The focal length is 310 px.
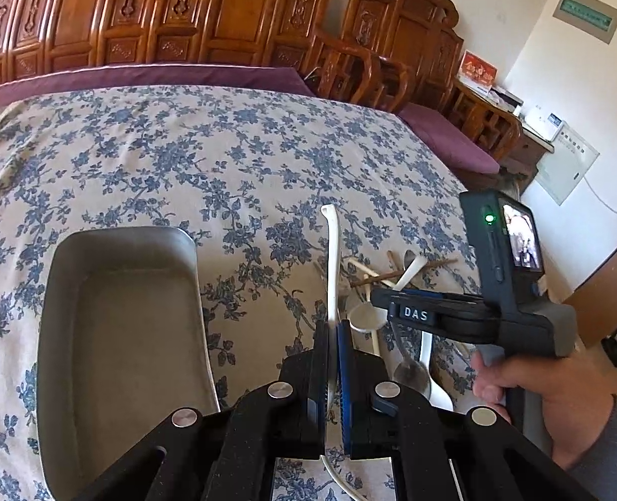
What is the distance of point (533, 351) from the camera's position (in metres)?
0.139

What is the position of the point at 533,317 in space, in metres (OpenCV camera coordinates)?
(0.128, 0.039, 0.140)

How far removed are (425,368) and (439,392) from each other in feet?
0.088

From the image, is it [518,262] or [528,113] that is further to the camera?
[528,113]

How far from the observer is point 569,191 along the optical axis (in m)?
1.288

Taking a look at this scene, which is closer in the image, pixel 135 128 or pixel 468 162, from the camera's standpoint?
pixel 135 128

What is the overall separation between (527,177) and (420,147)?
4.477 ft

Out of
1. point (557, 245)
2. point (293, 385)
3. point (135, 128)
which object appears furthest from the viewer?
point (557, 245)

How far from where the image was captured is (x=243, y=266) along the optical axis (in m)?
0.296

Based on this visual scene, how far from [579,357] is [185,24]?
1.406 m

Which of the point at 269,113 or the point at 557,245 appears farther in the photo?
the point at 557,245

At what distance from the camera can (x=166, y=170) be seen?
1.188 feet

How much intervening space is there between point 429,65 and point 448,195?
48.10 inches

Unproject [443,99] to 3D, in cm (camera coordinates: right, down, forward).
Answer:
(72.9, -83.6, 143.3)

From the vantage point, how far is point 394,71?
2.767 ft

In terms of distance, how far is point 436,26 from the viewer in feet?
3.875

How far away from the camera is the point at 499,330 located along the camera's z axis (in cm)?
15.7

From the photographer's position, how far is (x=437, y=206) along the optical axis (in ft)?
1.612

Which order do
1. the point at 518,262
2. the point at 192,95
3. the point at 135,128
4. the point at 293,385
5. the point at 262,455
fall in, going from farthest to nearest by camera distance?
the point at 192,95 → the point at 135,128 → the point at 518,262 → the point at 293,385 → the point at 262,455

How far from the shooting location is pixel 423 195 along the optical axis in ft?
1.647

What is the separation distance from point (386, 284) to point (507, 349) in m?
0.182

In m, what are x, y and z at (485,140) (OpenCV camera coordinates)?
(0.847, -0.540, 1.249)

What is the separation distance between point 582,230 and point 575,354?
175.5 centimetres
